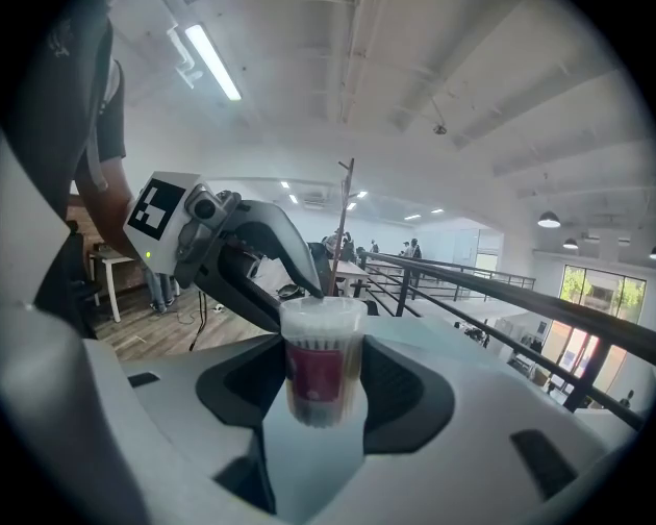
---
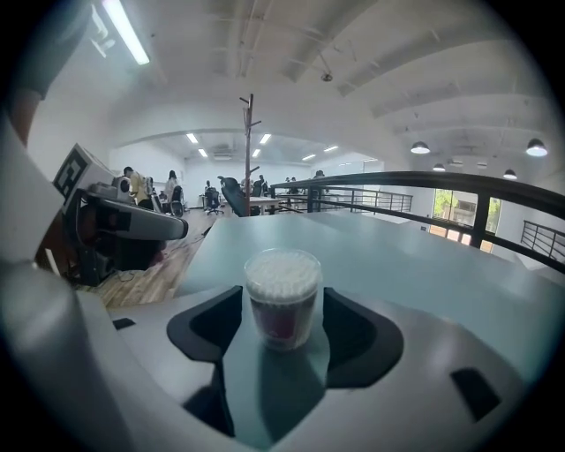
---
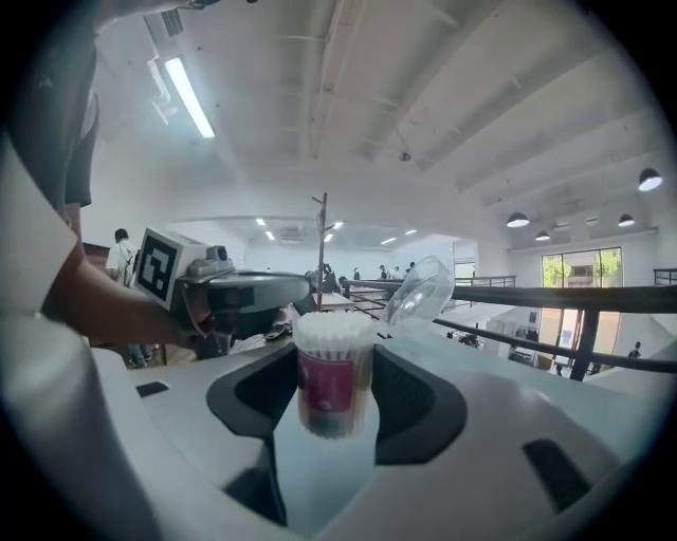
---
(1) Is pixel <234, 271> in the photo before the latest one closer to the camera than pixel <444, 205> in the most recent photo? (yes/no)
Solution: Yes
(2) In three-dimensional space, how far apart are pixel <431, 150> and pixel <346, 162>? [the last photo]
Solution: 6.3 feet
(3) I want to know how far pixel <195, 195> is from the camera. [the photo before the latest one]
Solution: 18.7 feet
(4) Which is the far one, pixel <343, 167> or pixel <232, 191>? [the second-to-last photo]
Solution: Pixel <343, 167>
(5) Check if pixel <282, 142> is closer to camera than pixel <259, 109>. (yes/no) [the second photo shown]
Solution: No
